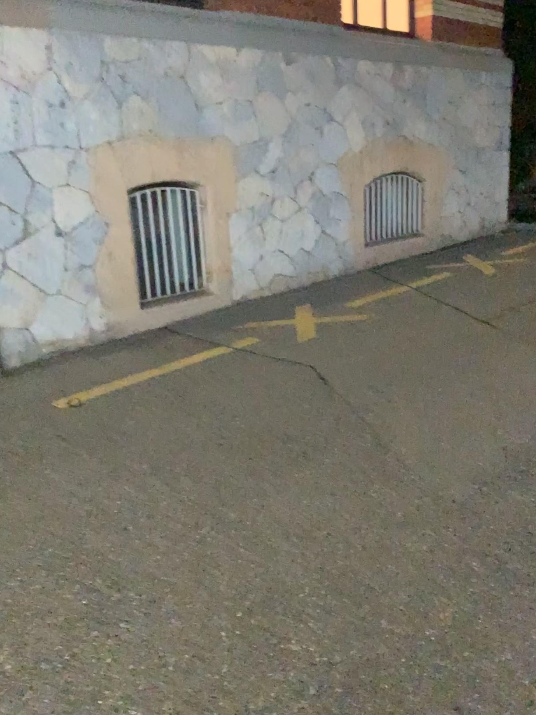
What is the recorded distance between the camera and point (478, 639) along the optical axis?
221 cm

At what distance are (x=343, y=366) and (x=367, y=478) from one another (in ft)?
5.22

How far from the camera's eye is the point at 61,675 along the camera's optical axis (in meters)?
2.17

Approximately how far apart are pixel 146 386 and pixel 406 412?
70.0 inches

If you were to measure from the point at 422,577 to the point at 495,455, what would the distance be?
1094 mm

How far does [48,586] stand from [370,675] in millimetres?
1244

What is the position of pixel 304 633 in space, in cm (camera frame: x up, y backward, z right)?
(-89, -228, 12)

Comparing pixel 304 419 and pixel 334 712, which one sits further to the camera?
pixel 304 419

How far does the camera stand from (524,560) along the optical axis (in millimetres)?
2588

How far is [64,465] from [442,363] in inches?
99.5

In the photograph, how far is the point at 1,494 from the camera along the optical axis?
335cm

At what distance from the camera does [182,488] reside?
328cm

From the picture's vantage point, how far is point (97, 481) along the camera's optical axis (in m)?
3.41

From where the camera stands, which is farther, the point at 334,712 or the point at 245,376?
the point at 245,376

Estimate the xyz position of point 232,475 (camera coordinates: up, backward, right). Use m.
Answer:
(-0.57, -3.38, -0.17)

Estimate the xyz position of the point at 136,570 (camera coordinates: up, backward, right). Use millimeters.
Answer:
(-814, -2681, -501)

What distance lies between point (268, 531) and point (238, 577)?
12.7 inches

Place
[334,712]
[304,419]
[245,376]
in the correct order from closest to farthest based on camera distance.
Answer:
1. [334,712]
2. [304,419]
3. [245,376]

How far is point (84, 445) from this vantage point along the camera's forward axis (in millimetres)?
3857

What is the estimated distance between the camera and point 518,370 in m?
4.48

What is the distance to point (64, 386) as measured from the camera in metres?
4.96

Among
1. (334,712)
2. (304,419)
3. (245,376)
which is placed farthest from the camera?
(245,376)
